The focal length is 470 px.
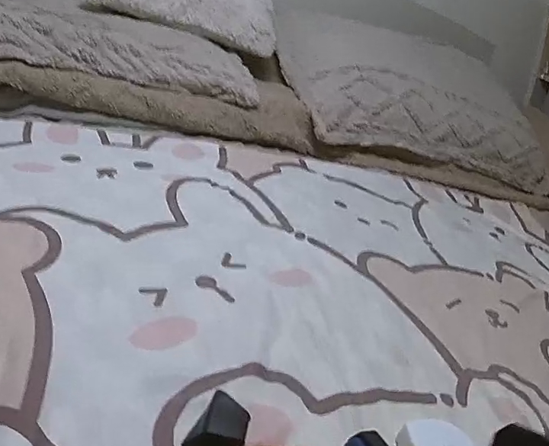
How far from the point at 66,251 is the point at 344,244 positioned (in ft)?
0.922

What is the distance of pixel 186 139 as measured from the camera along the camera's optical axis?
26.46 inches

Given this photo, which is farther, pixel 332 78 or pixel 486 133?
pixel 486 133

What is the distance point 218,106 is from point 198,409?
0.591m

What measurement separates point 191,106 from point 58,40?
0.239 meters

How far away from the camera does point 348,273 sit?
17.31 inches

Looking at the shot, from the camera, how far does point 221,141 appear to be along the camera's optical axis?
755 mm

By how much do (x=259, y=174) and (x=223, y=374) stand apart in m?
0.380

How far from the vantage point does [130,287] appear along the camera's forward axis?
0.323 meters

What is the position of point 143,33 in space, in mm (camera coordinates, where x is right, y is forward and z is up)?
(-206, 753, 337)

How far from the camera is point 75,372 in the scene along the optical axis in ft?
0.765

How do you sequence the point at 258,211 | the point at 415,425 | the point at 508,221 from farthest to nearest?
the point at 508,221 > the point at 258,211 > the point at 415,425

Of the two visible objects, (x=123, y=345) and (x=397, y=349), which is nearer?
(x=123, y=345)

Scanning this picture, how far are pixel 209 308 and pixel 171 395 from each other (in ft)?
0.300

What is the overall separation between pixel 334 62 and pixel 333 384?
0.763m

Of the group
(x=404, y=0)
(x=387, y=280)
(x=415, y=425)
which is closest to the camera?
(x=415, y=425)

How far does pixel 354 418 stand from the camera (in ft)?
0.873

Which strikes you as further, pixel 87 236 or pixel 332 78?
pixel 332 78

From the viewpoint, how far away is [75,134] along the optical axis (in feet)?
1.937

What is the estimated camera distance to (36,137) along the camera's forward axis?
0.548m

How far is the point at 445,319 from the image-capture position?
425 millimetres

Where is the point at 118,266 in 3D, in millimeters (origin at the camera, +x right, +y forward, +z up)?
(-119, 343, -32)

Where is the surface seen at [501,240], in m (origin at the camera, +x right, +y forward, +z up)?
(0.382, 0.717, -0.013)
